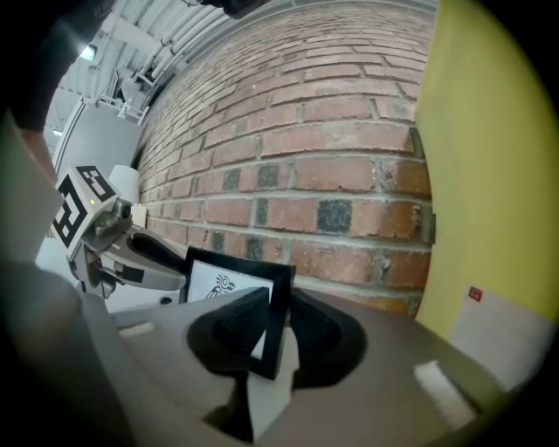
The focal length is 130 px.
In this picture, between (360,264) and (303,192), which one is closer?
(360,264)

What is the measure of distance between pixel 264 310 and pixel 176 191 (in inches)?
15.09

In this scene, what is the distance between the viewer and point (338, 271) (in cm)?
15.3

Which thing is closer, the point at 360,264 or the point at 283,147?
the point at 360,264

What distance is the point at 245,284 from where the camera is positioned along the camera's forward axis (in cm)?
12.3

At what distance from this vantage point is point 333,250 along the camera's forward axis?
6.17 inches

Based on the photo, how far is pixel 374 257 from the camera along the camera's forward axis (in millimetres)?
137

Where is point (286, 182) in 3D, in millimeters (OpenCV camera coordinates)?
(9, -60, 185)

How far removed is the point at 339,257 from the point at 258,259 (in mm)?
114

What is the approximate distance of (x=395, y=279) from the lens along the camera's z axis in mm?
124

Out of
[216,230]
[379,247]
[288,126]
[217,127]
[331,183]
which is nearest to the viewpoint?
[379,247]

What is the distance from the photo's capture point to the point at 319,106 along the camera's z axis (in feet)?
0.558

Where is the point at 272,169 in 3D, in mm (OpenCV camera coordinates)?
(-12, -84, 196)

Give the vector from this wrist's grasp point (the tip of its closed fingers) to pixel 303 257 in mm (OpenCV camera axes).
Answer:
(37, -8, 64)

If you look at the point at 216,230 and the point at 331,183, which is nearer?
the point at 331,183

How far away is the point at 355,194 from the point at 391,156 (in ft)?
0.244

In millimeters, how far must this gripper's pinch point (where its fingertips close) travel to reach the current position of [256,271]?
24

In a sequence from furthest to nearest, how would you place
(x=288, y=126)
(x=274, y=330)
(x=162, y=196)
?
(x=162, y=196)
(x=288, y=126)
(x=274, y=330)

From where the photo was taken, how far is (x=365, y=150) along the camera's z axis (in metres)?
0.144

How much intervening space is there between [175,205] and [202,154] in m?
0.160

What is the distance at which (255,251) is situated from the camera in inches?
7.82

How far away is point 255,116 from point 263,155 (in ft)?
0.340

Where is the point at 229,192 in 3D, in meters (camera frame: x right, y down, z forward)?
(-0.093, -0.057, 0.227)

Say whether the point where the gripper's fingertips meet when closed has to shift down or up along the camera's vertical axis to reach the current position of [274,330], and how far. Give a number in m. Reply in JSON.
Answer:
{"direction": "down", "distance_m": 0.049}

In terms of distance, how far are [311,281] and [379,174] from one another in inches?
6.47

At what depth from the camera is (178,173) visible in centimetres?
31.4

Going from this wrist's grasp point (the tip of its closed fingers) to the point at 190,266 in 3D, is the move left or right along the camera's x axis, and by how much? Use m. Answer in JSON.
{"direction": "left", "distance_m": 0.109}
